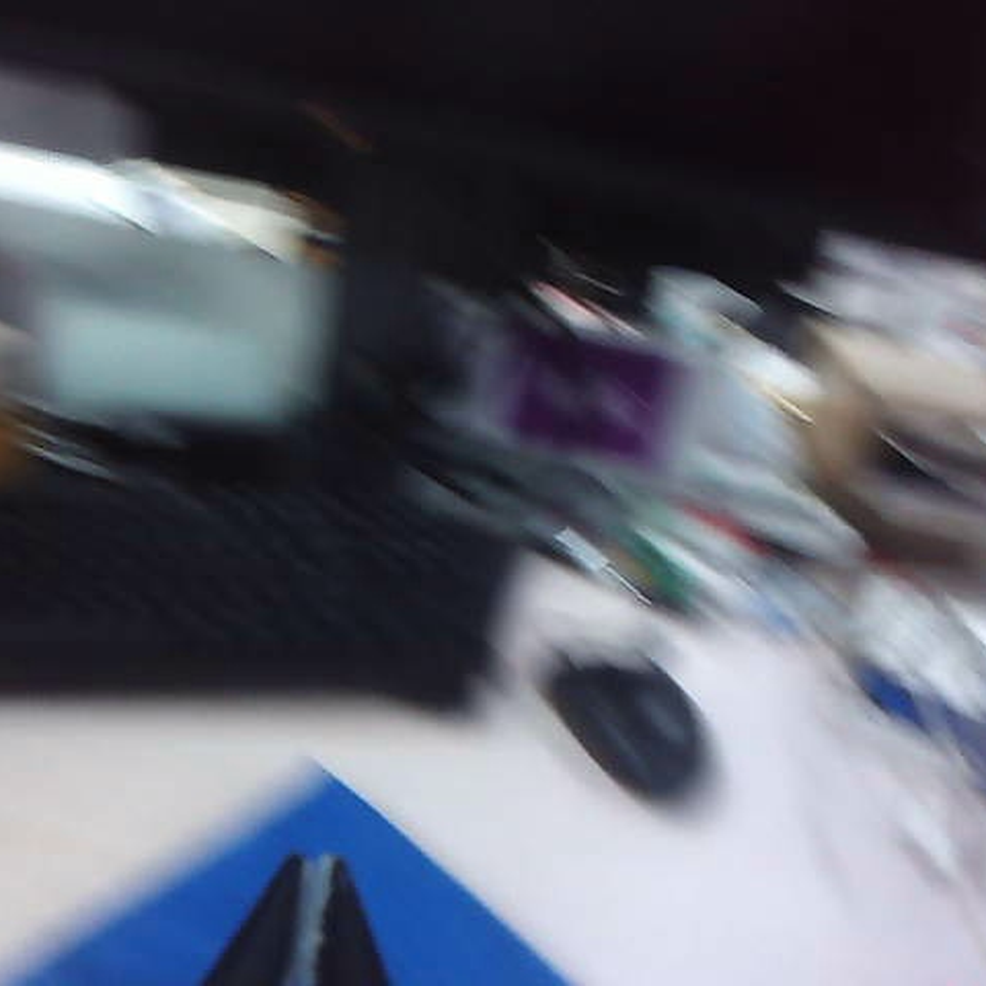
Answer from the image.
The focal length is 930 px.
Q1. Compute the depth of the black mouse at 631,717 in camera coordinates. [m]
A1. Estimated at 0.457 meters.

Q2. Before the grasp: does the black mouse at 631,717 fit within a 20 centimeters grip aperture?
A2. yes

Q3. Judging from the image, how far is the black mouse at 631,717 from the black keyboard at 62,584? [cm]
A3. approx 28.9 centimeters

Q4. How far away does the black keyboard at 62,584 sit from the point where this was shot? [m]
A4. The camera is 0.465 meters from the black keyboard at 62,584.

